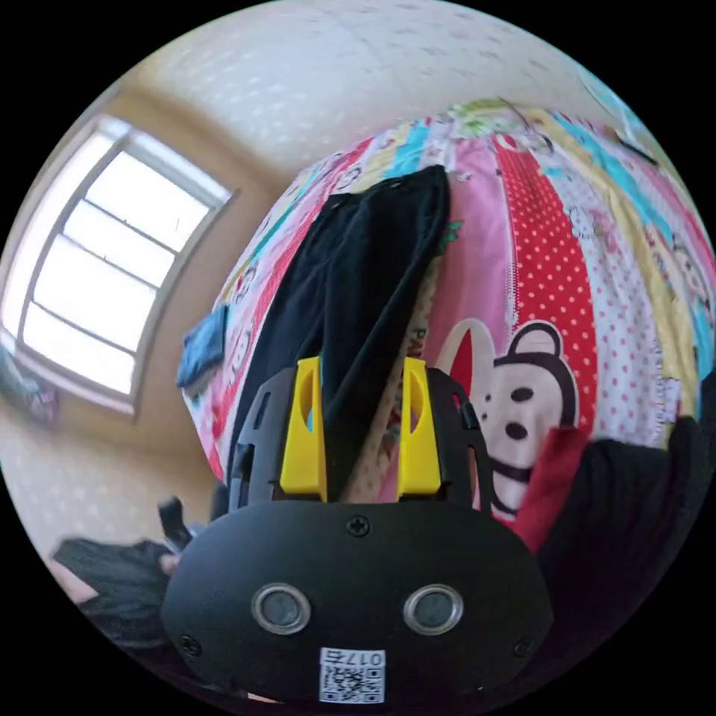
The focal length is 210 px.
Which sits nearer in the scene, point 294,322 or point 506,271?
point 506,271

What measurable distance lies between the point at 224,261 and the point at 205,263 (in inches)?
7.09

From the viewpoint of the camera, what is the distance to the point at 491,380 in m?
0.23

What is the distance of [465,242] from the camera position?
1.026ft

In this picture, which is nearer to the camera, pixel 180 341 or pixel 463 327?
pixel 463 327

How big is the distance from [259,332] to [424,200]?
0.59 meters

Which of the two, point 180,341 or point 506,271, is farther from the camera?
point 180,341

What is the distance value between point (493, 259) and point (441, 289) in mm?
105

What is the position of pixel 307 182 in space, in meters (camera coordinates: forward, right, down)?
(1.095, -0.357, -1.280)

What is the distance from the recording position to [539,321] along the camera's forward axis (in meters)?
0.21

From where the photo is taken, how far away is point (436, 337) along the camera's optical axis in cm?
29.6

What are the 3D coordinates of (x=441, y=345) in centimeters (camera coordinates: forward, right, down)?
(28.8, 11.8, -3.2)

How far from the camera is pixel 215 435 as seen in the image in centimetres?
57.8

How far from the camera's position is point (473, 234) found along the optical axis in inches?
12.12

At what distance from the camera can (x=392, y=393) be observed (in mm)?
307

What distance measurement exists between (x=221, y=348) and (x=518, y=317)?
38.25 inches

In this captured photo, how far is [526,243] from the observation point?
0.794 feet

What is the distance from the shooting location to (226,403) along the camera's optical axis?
1.977ft

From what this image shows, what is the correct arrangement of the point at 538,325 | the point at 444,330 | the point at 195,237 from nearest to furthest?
1. the point at 538,325
2. the point at 444,330
3. the point at 195,237

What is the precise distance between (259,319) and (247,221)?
1761 millimetres

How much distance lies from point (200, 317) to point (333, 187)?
5.224ft

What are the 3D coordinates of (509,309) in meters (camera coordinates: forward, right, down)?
(0.241, 0.209, -0.081)

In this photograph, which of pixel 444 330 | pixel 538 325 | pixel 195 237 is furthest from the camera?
pixel 195 237
